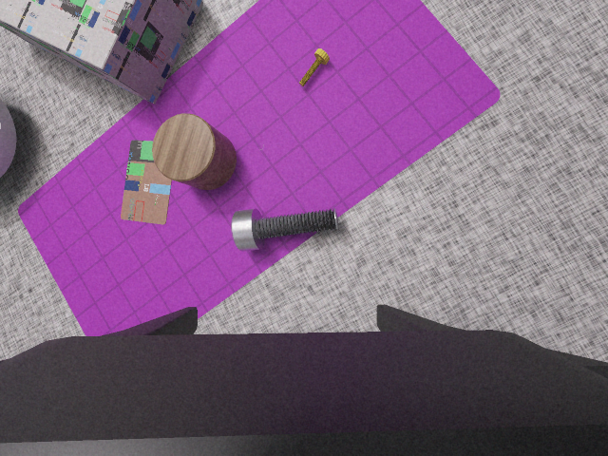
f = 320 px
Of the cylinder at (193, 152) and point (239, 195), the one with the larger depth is point (239, 195).
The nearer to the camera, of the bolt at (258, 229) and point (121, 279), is the bolt at (258, 229).
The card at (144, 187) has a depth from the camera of 0.342 meters.
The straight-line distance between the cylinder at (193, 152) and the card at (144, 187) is 0.098 meters.
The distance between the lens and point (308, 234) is 0.308 meters.
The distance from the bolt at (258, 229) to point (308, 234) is 0.048 meters.
